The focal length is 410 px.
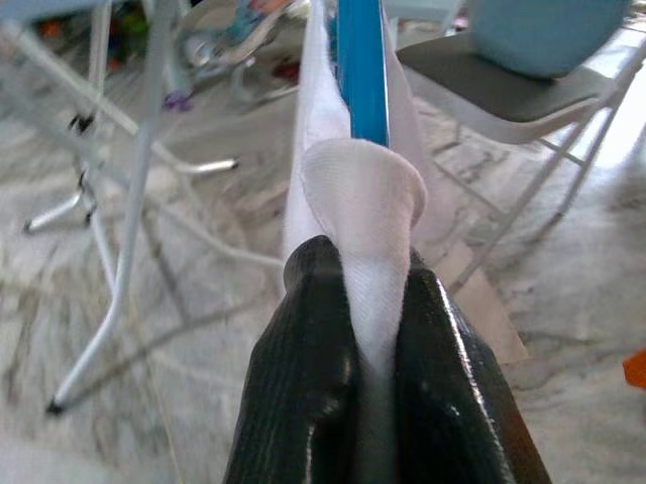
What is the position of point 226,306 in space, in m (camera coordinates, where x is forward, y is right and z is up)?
(0.948, -0.222, -0.158)

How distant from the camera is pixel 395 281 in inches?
2.47

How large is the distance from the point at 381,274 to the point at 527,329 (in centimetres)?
99.2

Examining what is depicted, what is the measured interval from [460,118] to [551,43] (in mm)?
237

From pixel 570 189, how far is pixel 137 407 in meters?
1.178

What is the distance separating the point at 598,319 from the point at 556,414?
26.9 centimetres

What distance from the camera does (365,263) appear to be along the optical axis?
6.3cm

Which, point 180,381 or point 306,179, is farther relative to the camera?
point 180,381

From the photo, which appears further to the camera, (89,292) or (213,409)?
(89,292)

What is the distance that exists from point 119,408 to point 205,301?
27.4cm

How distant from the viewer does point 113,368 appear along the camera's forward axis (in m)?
0.854

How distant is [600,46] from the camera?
2.567 ft

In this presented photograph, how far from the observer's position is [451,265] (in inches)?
40.68

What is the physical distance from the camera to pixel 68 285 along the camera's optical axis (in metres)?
0.996

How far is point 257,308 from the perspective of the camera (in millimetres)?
945

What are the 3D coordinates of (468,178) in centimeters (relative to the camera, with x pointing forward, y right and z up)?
(127.2, 45.9, 18.5)

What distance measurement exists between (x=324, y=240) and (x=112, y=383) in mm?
925

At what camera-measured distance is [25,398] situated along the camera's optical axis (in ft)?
2.688

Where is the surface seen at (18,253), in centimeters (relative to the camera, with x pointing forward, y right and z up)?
(106.7, -79.6, -4.1)

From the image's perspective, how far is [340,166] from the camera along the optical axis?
0.072 m

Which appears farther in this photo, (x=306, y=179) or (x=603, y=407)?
(x=603, y=407)

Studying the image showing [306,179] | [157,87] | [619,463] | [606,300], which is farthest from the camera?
[606,300]

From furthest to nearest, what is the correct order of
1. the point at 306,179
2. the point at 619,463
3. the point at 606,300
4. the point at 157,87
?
the point at 606,300
the point at 619,463
the point at 157,87
the point at 306,179
